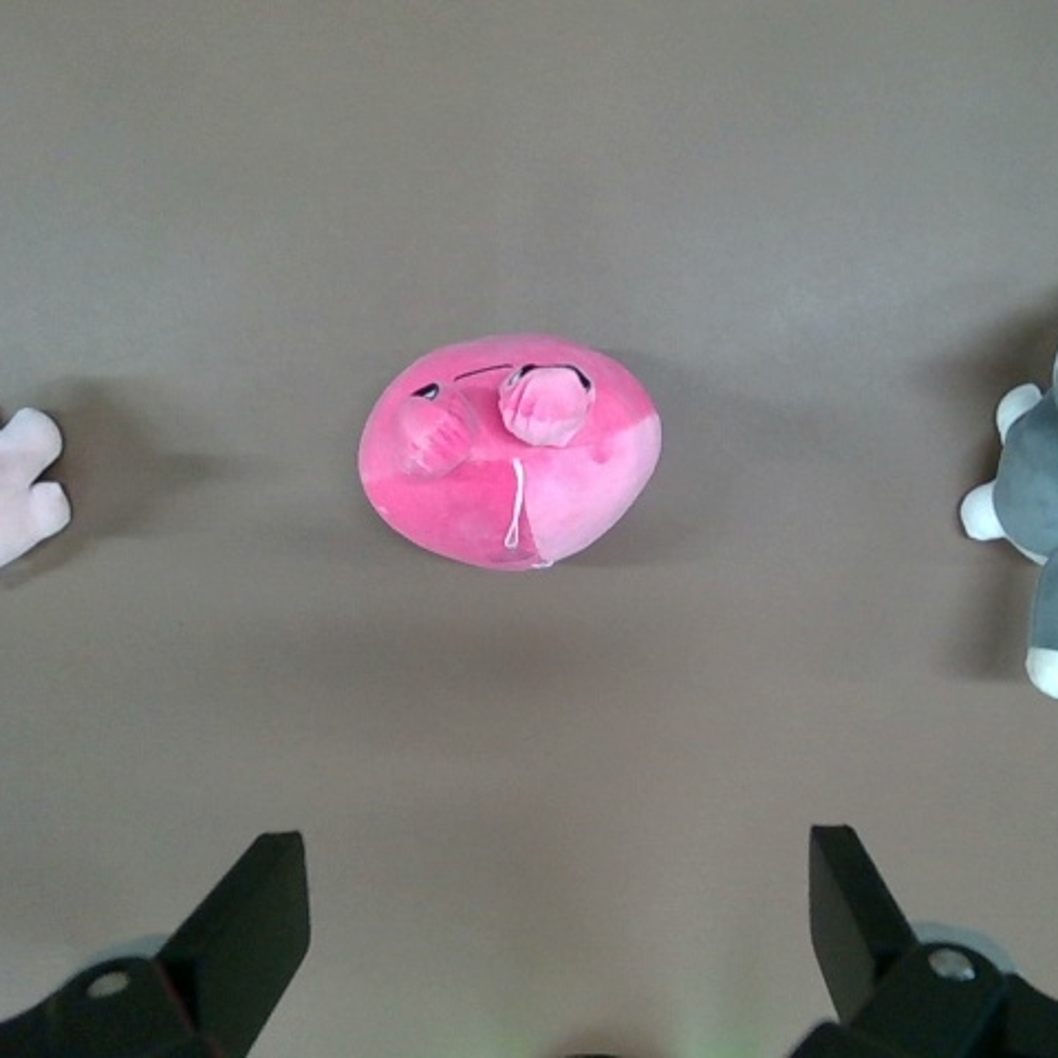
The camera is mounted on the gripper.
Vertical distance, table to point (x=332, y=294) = 0 cm.
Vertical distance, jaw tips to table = 47 cm.
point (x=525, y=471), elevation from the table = 15 cm.
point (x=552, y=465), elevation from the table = 14 cm.
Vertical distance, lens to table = 62 cm.
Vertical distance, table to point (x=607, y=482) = 11 cm.
